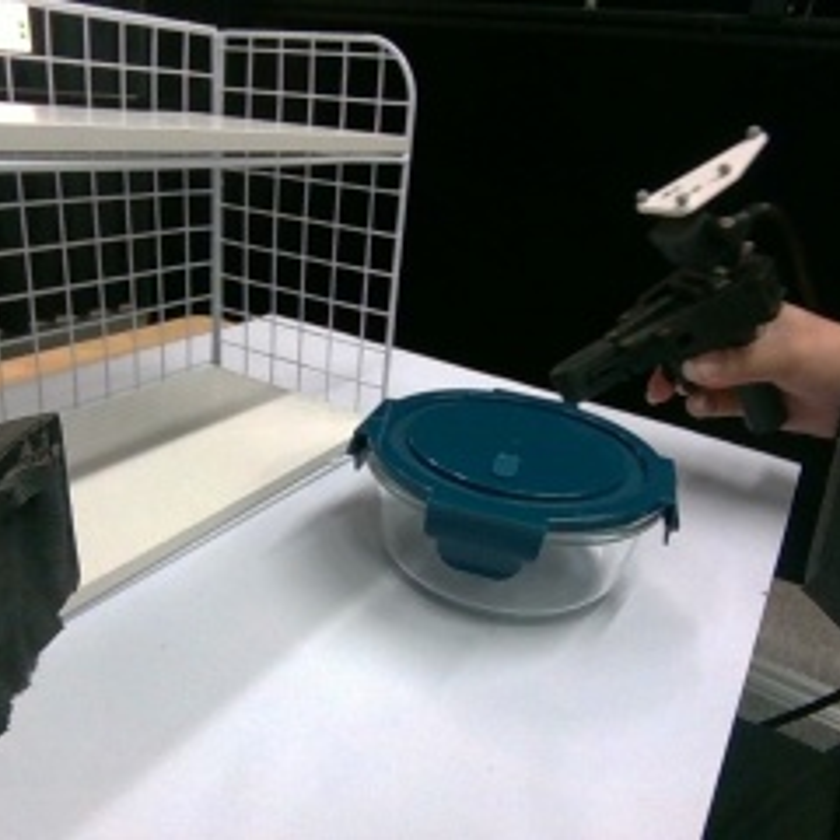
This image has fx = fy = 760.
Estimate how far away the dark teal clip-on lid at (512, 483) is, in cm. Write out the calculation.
Physical size ≈ 13.3 cm
Edges: (397, 483), (673, 483)
Size in the image = 673 − 397 = 276 px
Distance from the camera = focal length × physical size ÷ size in the image = 760 × 13.3 ÷ 276 = 36.6 cm
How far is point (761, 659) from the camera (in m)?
1.260
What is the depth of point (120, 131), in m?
0.278
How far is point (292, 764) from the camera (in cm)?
26.8
